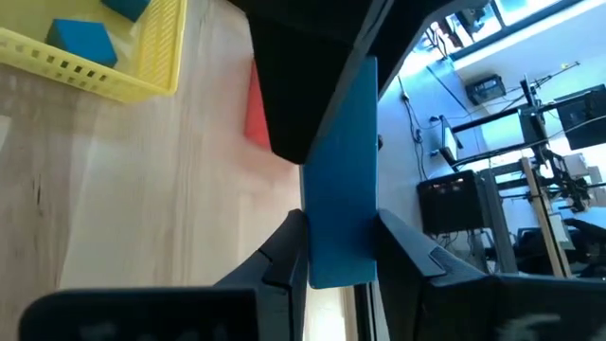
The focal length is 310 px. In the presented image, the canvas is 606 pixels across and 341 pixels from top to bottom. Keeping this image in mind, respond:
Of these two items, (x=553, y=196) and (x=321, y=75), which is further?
(x=553, y=196)

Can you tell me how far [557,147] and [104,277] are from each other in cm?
376.1

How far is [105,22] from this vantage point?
0.851ft

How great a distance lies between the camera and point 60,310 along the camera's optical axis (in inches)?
1.42

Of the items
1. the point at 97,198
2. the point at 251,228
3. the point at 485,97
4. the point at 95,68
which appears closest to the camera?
the point at 95,68

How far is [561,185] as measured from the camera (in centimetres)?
290.1

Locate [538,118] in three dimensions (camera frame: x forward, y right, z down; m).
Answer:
(2.867, 2.157, -0.487)

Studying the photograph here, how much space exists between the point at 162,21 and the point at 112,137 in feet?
0.36

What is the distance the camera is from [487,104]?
175.94 inches

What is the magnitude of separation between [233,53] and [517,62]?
15.980ft

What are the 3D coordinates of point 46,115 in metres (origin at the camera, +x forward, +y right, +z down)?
(0.213, -0.185, -0.039)

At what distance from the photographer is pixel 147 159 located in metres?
0.26

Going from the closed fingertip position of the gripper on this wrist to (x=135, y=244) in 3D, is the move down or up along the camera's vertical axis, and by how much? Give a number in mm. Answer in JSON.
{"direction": "down", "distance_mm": 38}

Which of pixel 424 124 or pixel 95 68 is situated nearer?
pixel 95 68

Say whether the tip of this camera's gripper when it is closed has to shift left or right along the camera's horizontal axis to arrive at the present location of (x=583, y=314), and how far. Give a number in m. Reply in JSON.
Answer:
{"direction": "right", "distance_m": 0.022}

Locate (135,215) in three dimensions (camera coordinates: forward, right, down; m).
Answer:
(0.240, -0.136, 0.035)

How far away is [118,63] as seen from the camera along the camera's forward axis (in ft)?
0.84

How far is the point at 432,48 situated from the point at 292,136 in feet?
16.02

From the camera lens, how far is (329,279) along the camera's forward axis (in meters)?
0.10

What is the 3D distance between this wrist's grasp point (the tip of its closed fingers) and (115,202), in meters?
0.20

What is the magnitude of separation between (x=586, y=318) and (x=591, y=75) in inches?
202.06

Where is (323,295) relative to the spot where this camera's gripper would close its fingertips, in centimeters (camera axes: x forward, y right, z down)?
(25.9, 0.6, 13.1)

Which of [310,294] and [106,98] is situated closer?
[106,98]

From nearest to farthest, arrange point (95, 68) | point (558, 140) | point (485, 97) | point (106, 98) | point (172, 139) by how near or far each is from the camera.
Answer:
1. point (95, 68)
2. point (106, 98)
3. point (172, 139)
4. point (558, 140)
5. point (485, 97)

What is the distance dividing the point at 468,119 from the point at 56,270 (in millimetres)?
4875

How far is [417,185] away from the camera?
2882mm

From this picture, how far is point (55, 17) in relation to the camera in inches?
9.15
